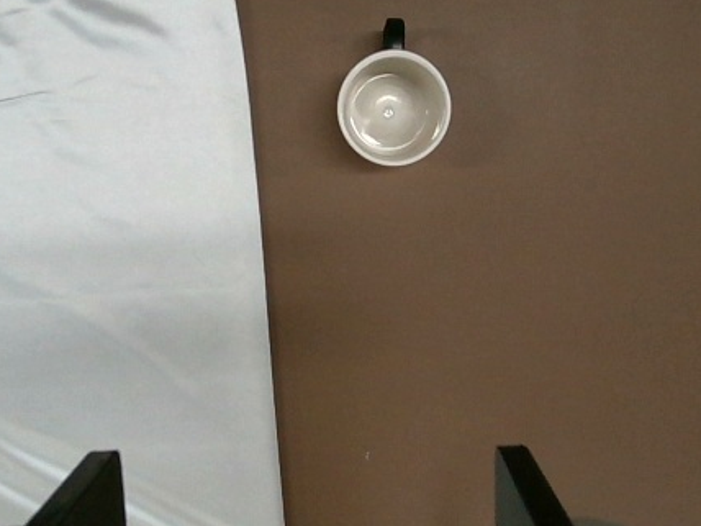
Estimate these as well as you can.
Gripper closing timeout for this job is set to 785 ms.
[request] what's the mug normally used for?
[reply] Holding drinks like coffee or tea
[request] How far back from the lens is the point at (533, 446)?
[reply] 66.2cm from the camera.
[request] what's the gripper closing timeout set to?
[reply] The gripper closing timeout is 785 ms.
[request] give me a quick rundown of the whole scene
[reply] A top-down view of a brown surface with an empty mug near the top, its inside pale and its handle black. White fabric-like material covers the left side. Two dark gripper fingers poke in at the bottom edge.
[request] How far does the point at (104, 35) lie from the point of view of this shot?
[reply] The camera is 58.8cm from the point at (104, 35).
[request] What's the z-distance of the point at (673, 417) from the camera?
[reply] 65.4cm.
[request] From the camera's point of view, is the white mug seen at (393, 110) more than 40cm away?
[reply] Yep.
